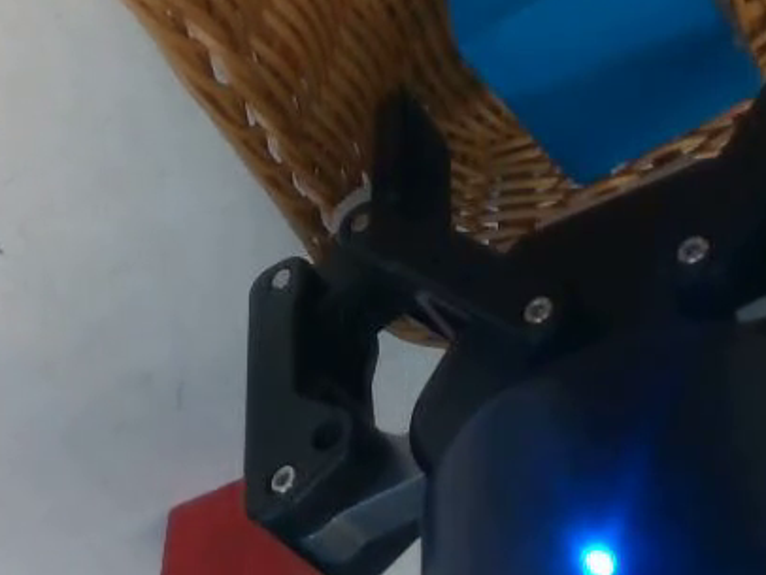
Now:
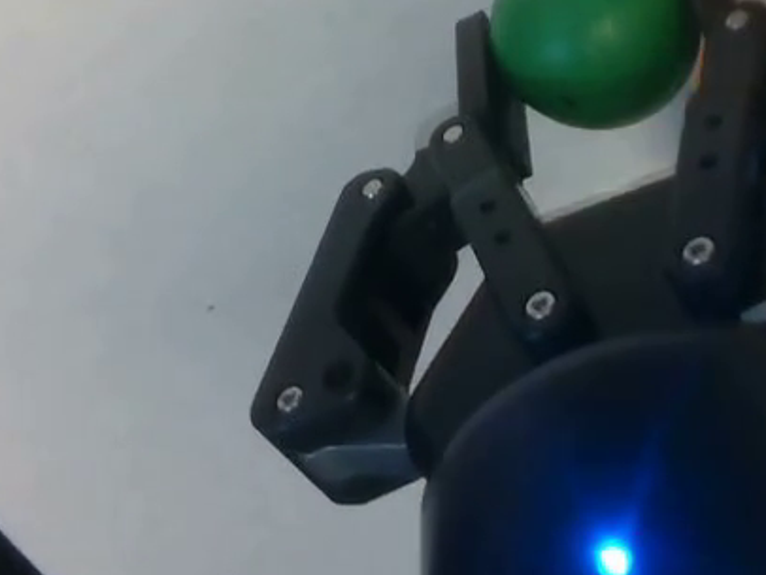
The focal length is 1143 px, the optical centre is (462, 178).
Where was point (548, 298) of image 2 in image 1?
moved
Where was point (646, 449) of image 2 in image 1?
on the gripper
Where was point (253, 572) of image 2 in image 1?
out of view
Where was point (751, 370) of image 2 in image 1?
on the gripper
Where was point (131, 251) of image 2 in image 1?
out of view
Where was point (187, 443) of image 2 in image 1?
out of view
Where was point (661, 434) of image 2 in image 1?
on the gripper
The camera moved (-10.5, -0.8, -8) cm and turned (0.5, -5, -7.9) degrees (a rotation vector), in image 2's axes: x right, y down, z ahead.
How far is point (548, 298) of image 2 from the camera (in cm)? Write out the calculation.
In image 1: it moved, so can't triangulate
Depth ≈ 14.1 cm
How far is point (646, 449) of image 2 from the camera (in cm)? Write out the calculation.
In image 1: it moves with the camera, so can't triangulate
Depth ≈ 11.1 cm
